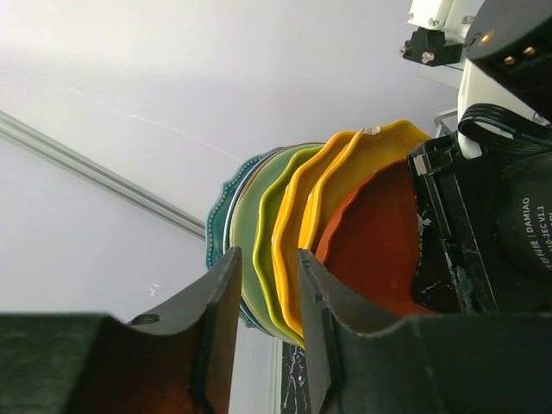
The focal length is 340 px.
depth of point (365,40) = 19.9 inches
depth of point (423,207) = 7.2 inches
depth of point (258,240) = 10.2 inches
